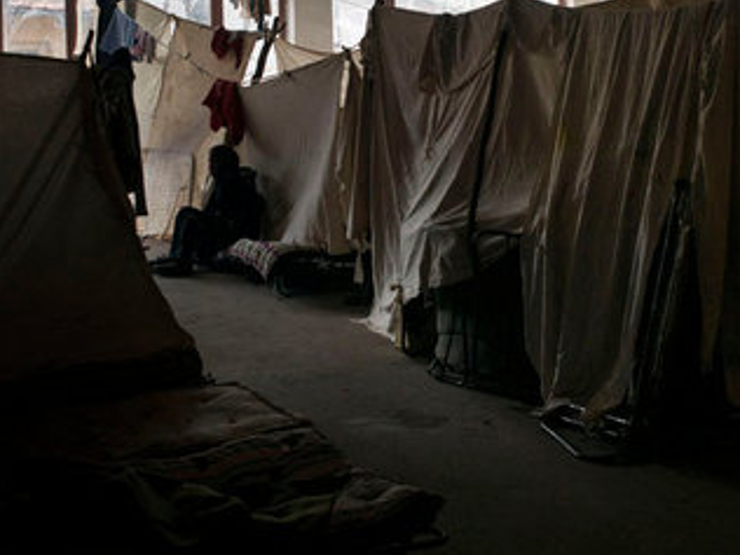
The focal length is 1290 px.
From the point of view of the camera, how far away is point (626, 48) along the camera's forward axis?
5.11m

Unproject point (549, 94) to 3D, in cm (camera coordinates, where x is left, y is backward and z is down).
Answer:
(-81, -576, -82)

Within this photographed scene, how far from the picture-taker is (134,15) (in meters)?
9.55

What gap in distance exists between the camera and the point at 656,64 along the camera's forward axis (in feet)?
16.1

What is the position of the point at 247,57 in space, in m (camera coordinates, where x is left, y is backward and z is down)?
(0.91, -9.58, -1.64)

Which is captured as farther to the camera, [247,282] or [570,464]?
[247,282]

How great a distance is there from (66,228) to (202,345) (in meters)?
2.30

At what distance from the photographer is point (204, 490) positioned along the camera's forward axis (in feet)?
10.4

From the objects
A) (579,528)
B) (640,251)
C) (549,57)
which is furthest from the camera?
(549,57)

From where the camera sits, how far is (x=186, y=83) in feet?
31.7

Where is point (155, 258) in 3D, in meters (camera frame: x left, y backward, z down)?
(1.50, -9.17, -0.14)

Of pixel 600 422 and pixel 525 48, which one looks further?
pixel 525 48

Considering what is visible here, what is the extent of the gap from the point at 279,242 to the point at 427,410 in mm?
3150

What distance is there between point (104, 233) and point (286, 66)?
509 centimetres

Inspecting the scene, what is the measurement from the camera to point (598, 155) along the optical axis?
512 cm

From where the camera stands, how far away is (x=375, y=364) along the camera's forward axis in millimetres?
6183

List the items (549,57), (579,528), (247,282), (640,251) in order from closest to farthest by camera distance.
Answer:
1. (579,528)
2. (640,251)
3. (549,57)
4. (247,282)

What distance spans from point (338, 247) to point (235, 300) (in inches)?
28.2

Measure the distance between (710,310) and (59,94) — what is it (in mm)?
2408

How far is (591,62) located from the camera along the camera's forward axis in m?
5.32

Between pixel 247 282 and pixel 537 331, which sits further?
pixel 247 282

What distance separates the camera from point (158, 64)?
981 cm

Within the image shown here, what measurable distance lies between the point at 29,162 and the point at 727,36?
8.21ft
